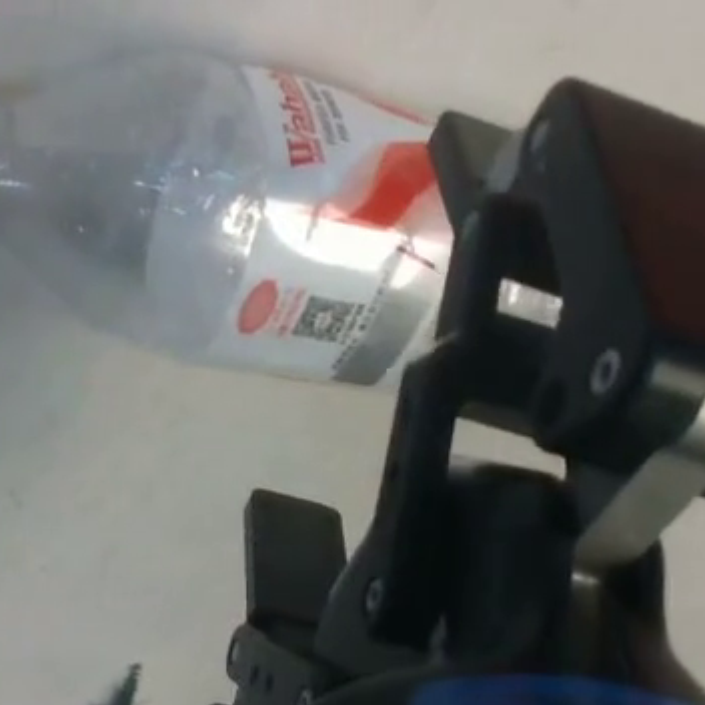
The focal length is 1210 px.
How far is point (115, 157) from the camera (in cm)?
24.9
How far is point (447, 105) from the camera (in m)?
0.31
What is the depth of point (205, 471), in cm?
38.5
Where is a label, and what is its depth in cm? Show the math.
Position in the image: (349, 255)
Opposite edges: (320, 376), (356, 96)
Size in the image = √((356 − 320)² + (376 − 96)²) = 282 px
Physical size ≈ 6.1 cm
Depth = focal length × physical size ÷ size in the image = 1210 × 6.1 ÷ 282 = 26.2 cm
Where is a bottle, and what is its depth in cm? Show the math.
Position in the image: (229, 215)
Opposite edges: (128, 339), (185, 52)
Size in the image = √((185 − 128)² + (339 − 52)²) = 293 px
Physical size ≈ 6.5 cm
Depth = focal length × physical size ÷ size in the image = 1210 × 6.5 ÷ 293 = 26.8 cm
